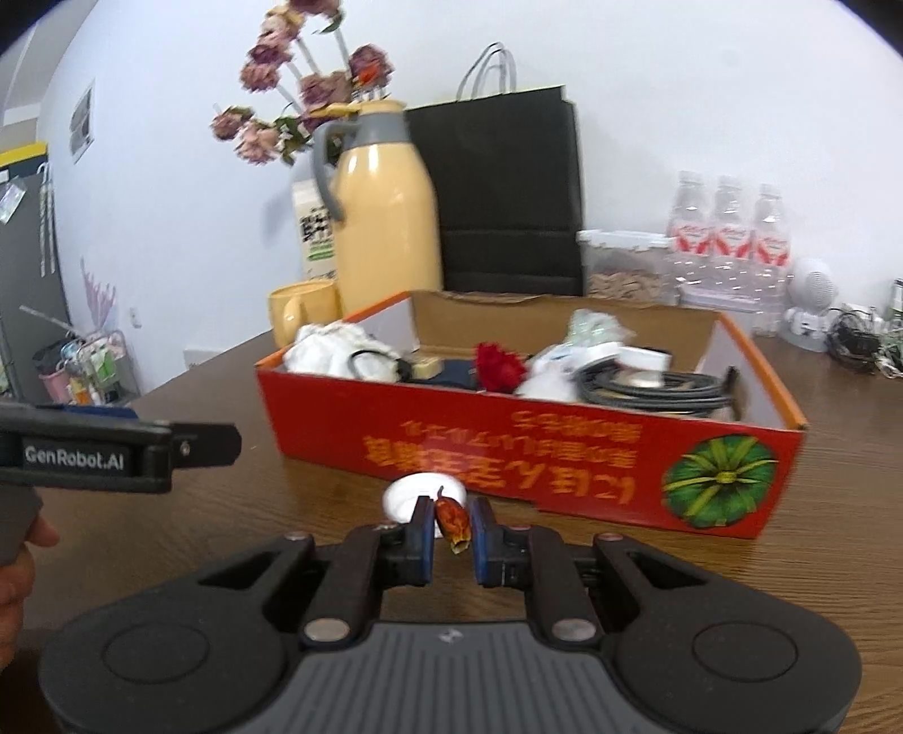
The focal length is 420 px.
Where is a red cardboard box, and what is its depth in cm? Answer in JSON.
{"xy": [672, 472], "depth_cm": 18.3}
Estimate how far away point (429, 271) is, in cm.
51.6
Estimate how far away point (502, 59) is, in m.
0.502
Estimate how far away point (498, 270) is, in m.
0.569
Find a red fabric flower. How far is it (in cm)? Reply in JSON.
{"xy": [500, 370], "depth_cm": 29.5}
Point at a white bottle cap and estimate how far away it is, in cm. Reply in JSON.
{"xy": [399, 500], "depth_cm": 21.8}
